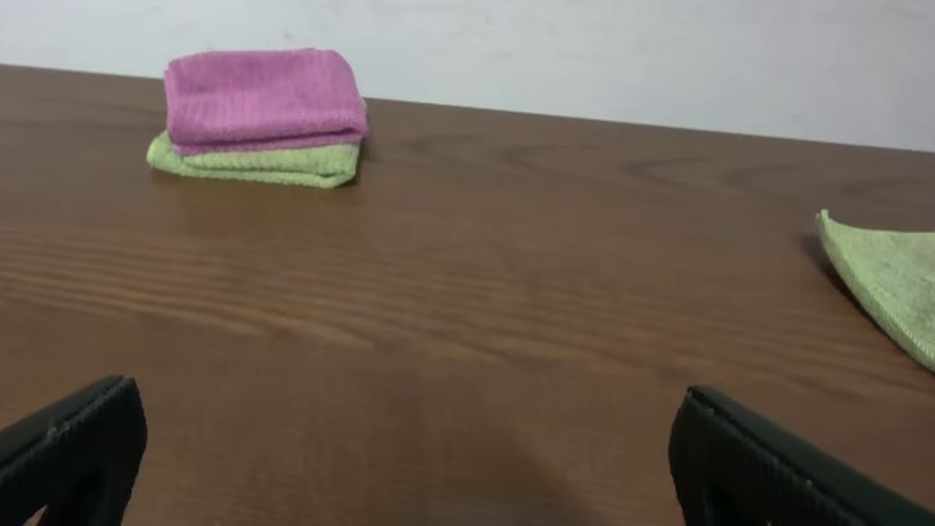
- What's the left-right separation from the fingertips to the magenta cloth at x=255, y=100? Measure in centimetres. Reply in plain English.
- Just about 12.0 centimetres left.
- Estimate the distance between the camera and the magenta cloth at x=255, y=100. Measure in centimetres. Reply in plain English.
- About 46.7 centimetres from the camera.
